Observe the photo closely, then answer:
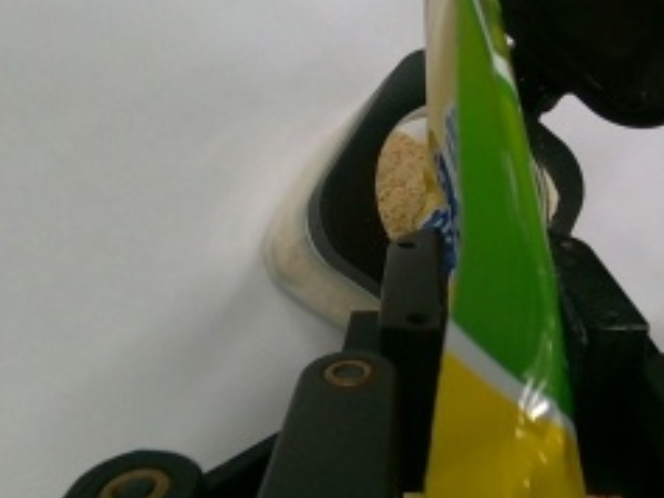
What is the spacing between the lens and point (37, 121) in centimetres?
22.2

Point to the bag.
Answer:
[502, 398]

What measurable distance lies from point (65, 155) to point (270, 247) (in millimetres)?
75

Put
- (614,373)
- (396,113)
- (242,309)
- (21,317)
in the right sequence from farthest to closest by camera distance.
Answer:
(242,309) > (21,317) > (396,113) > (614,373)

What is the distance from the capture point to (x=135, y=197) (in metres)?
0.227

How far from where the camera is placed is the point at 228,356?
0.227 meters

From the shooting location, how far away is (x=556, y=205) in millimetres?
182

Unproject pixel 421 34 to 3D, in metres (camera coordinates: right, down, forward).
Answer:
(0.041, -0.096, 0.272)

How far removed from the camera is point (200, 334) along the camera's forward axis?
0.741 ft

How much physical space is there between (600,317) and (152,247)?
179 millimetres

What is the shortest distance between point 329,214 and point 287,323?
8.1 centimetres

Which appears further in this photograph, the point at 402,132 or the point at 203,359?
the point at 203,359

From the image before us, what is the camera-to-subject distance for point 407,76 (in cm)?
17.6

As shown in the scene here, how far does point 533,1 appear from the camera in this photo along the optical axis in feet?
0.522

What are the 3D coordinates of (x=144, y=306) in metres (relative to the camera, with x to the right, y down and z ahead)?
(-0.064, 0.020, 0.222)

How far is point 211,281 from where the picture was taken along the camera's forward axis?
0.753 feet

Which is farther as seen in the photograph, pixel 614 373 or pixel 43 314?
pixel 43 314

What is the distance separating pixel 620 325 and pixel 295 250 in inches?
6.15
